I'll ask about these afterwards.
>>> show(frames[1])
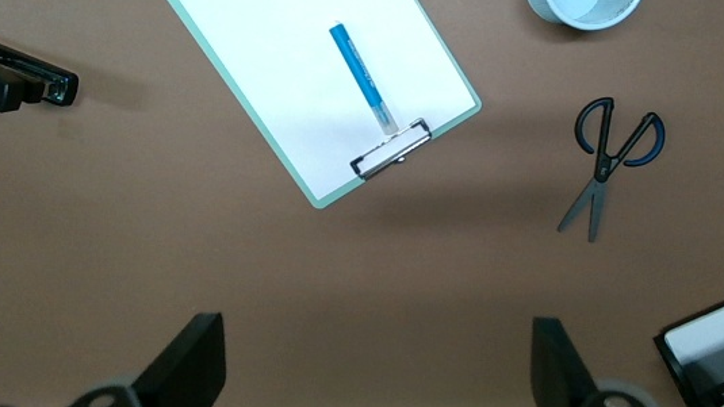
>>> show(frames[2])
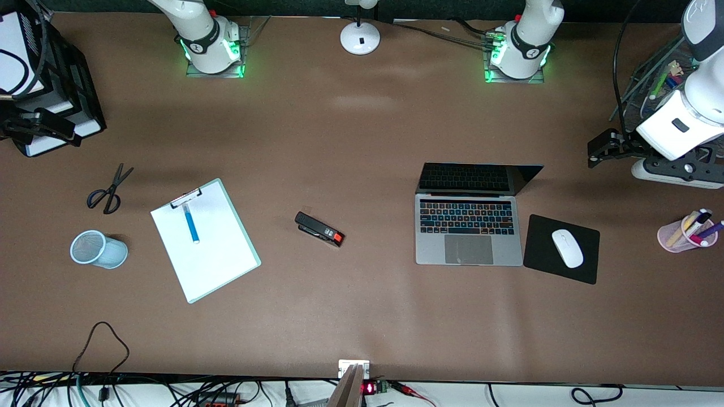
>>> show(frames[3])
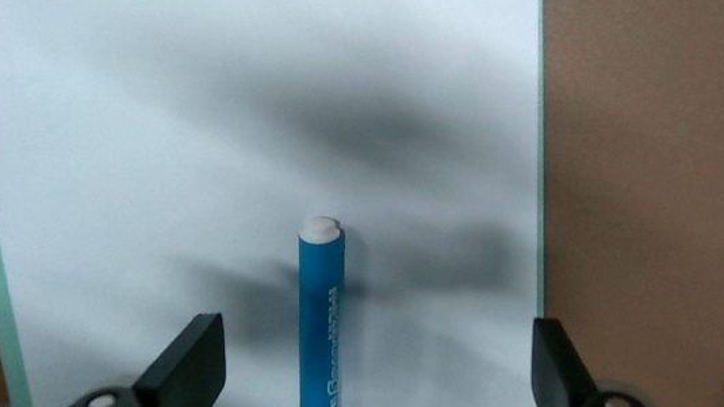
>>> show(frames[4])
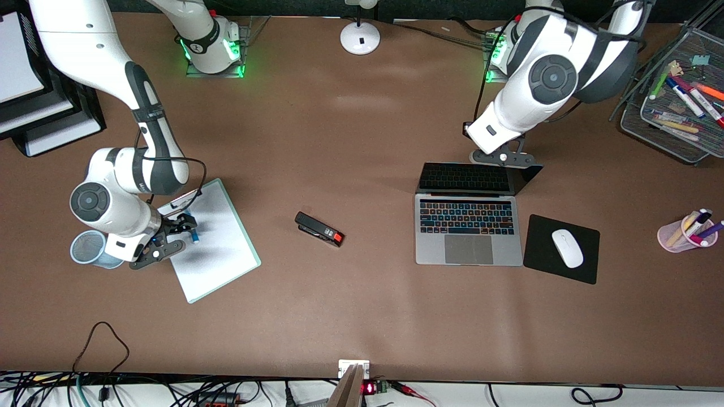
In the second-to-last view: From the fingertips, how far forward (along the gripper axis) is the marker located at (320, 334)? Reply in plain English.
3.5cm.
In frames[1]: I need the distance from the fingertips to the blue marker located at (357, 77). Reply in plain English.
40.9cm away.
